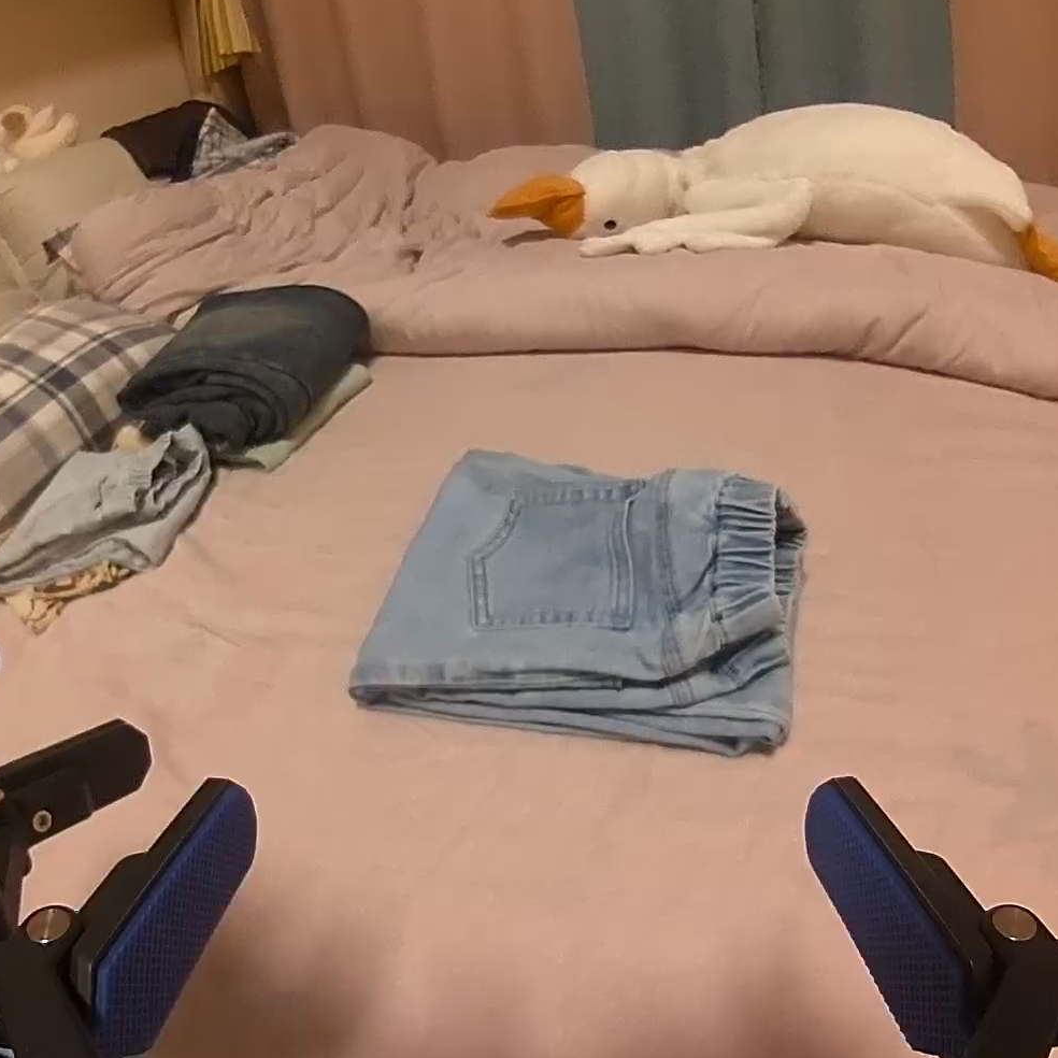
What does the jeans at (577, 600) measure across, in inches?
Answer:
8.7
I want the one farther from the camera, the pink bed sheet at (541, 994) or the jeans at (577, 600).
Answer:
jeans
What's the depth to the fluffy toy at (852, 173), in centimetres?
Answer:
58.2
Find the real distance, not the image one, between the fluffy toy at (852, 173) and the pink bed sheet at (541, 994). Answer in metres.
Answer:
0.804
